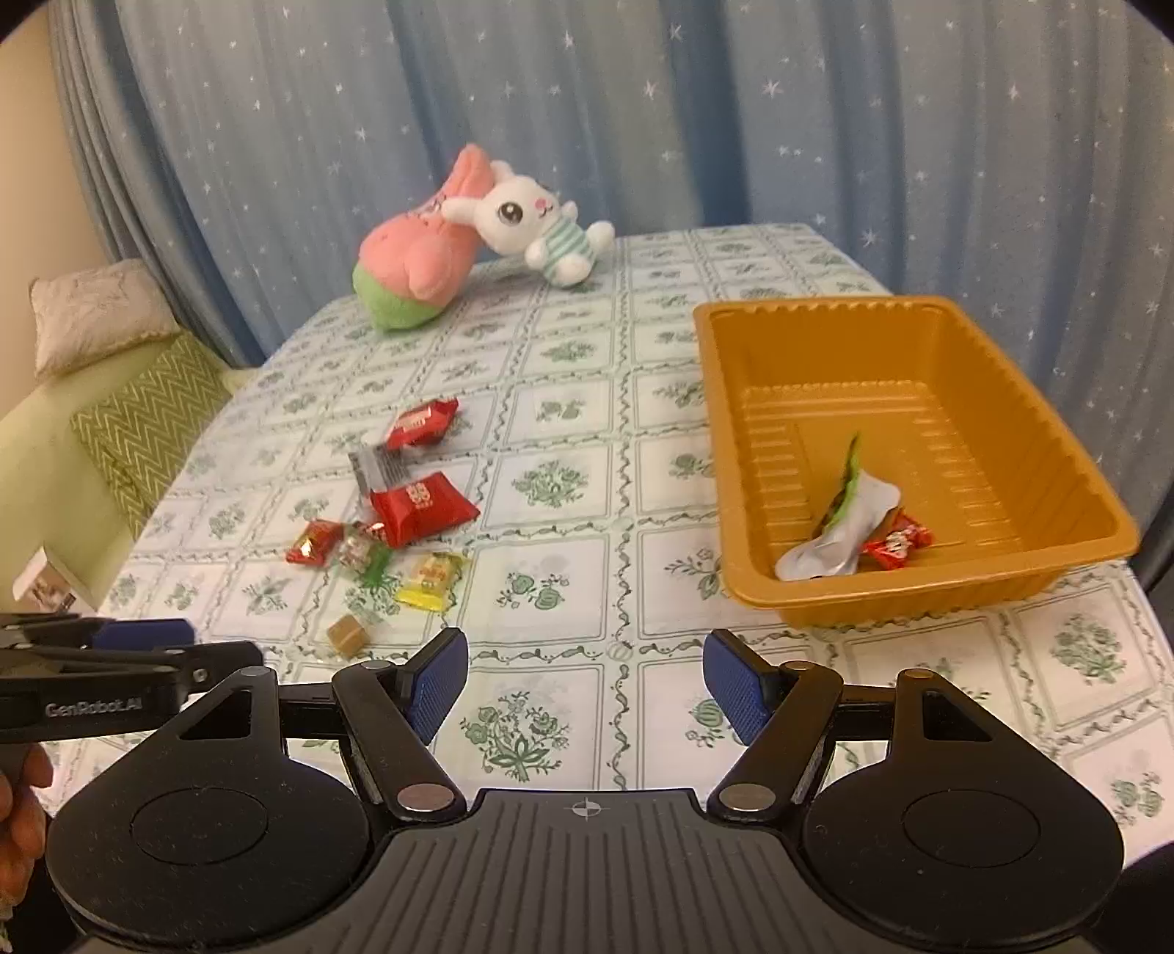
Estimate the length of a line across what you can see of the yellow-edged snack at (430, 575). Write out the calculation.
Actual size ≈ 3.6 cm
Edge pixels: (418, 608), (439, 552)
Size in the image = √((439 − 418)² + (608 − 552)²) = 60 px
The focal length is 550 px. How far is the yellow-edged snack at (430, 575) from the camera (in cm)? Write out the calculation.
Distance = focal length × actual size ÷ size in the image = 550 × 3.6 ÷ 60 = 33.0 cm
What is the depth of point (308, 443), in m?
0.48
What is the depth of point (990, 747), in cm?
5.7
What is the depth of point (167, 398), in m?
1.03
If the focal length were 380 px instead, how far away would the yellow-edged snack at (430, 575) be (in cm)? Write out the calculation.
Distance = focal length × actual size ÷ size in the image = 380 × 3.6 ÷ 60 = 22.8 cm
